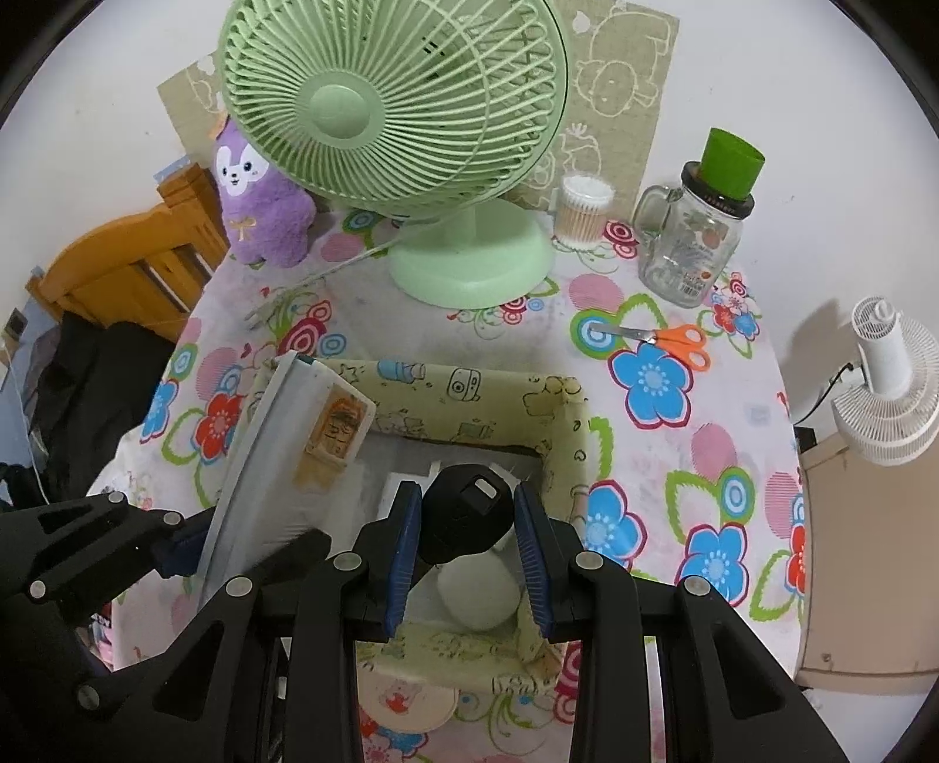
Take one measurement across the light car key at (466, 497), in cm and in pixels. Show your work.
Physical span ≈ 3.3 cm
Opposite edges: (466, 463), (466, 555)
Span in pixels = 555 - 463 = 92 px
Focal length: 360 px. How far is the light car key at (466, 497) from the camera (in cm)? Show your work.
Depth = focal length × physical span / span in pixels = 360 × 3.3 / 92 = 12.9 cm
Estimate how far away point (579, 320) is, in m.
0.32
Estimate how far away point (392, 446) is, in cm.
26.6
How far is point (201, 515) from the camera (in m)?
0.10
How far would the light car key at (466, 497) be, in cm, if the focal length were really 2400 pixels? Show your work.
Depth = focal length × physical span / span in pixels = 2400 × 3.3 / 92 = 86.1 cm
